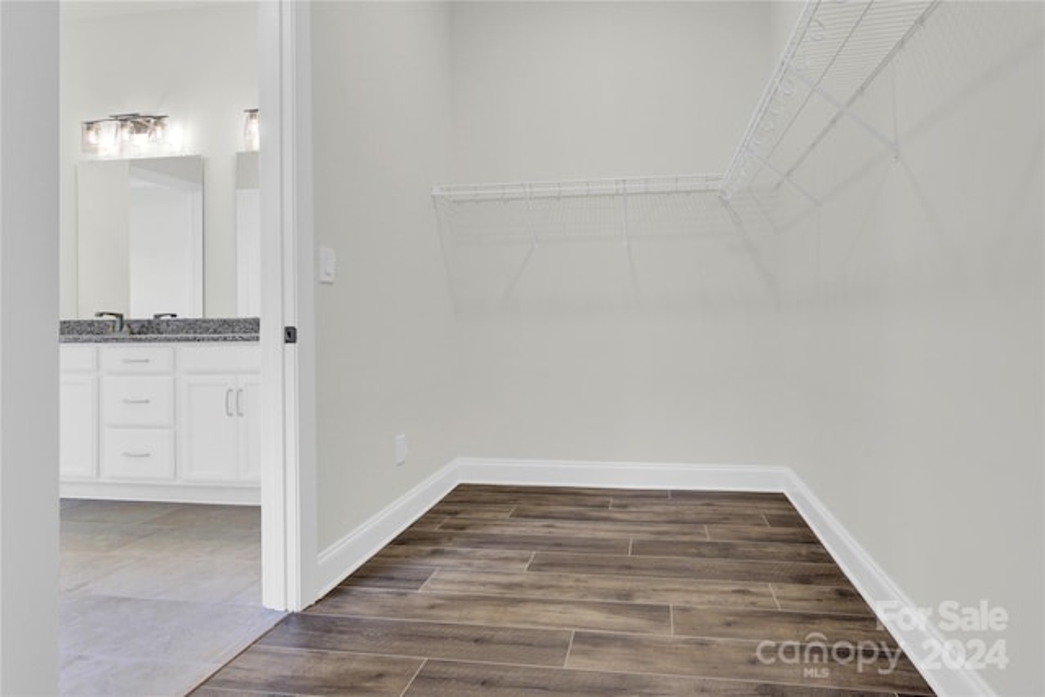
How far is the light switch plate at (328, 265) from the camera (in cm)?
212.0
